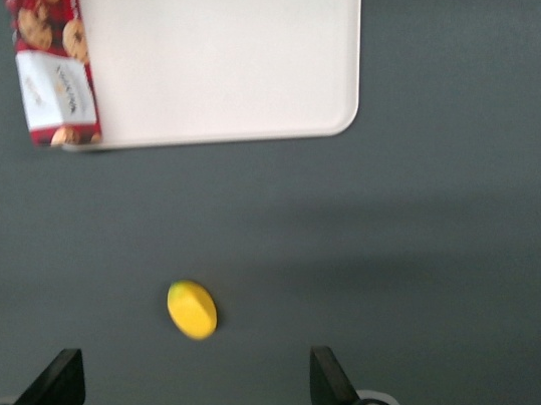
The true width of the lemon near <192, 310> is 8.4 centimetres.
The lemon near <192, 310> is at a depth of 50.6 centimetres.
